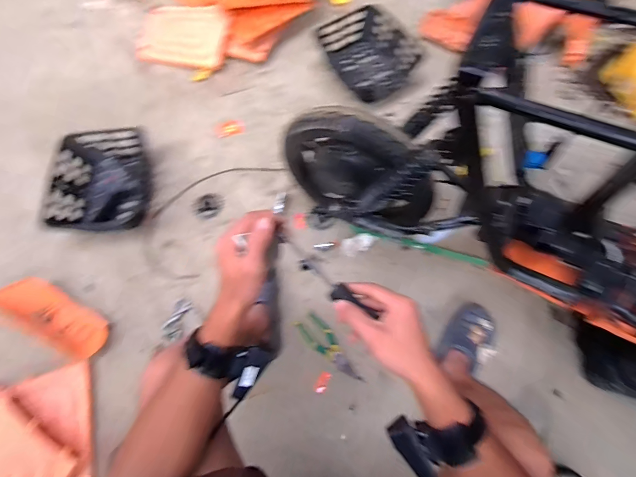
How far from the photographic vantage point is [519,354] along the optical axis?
853 millimetres

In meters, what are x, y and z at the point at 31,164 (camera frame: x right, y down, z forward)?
(-1.024, -0.263, 1.164)

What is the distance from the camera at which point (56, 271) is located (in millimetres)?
936

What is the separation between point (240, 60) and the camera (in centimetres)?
118.5

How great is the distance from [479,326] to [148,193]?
1018 millimetres

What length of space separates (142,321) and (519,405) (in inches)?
39.62

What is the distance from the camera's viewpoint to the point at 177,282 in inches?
36.62

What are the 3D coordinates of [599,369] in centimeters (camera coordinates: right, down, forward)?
(66.0, 30.7, 76.3)

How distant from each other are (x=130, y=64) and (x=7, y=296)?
850mm

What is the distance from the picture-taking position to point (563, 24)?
1077mm

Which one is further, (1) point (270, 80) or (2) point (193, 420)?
(1) point (270, 80)

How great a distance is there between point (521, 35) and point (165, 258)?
1.391m

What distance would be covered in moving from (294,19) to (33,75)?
3.138ft

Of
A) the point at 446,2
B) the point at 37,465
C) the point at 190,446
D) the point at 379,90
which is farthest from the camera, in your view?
the point at 446,2

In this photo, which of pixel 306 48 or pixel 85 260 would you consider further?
pixel 306 48

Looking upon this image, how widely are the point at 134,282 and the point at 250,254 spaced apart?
769mm

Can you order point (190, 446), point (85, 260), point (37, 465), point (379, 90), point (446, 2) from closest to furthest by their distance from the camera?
point (190, 446) → point (37, 465) → point (85, 260) → point (379, 90) → point (446, 2)

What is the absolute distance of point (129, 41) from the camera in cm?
117.5

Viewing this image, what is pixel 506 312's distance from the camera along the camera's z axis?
0.904m

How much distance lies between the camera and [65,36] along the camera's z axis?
1.281 meters

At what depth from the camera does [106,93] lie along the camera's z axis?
122.3cm

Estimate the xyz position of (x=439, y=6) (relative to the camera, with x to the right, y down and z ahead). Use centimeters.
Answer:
(47.4, -90.2, 126.4)

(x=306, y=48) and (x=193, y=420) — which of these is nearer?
(x=193, y=420)
